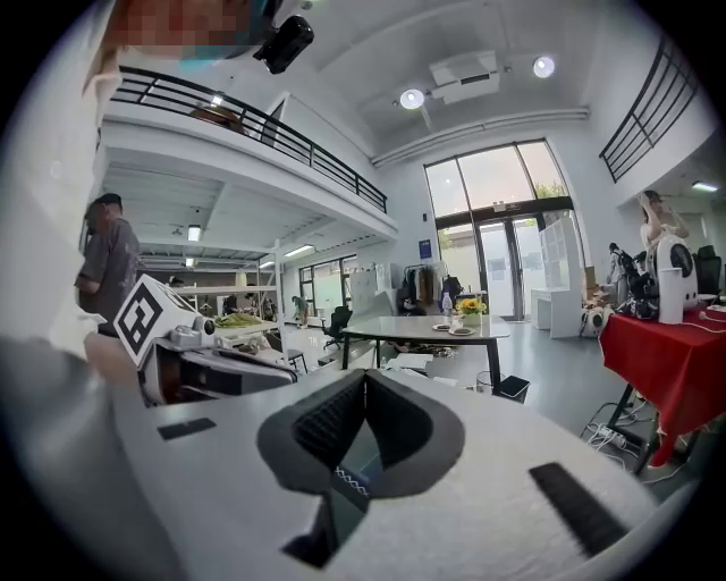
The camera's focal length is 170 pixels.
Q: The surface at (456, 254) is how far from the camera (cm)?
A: That's 405.2 cm.
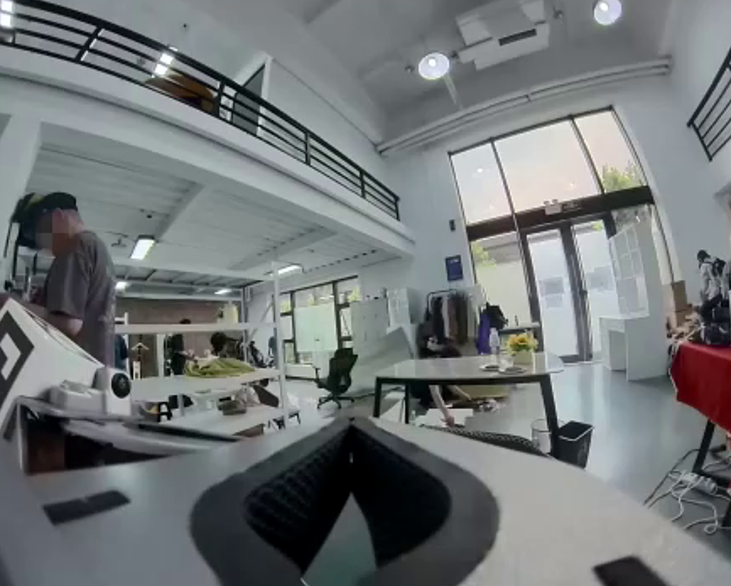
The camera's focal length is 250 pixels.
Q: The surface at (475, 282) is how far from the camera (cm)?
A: That's 459.5 cm.
